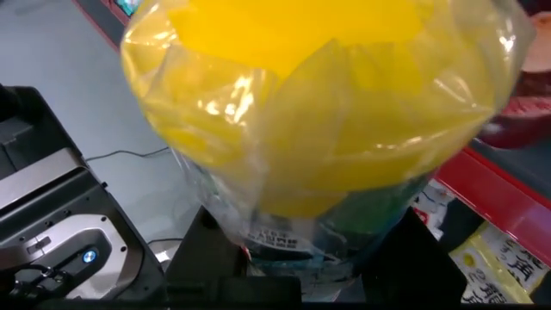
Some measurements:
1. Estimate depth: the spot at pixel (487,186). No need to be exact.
About 22 cm.
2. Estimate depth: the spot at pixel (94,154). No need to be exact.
About 140 cm.
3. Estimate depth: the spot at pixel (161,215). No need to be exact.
About 121 cm.
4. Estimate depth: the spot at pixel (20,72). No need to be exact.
About 176 cm.
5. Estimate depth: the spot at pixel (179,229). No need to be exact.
About 118 cm.
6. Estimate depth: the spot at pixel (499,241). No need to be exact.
About 56 cm.
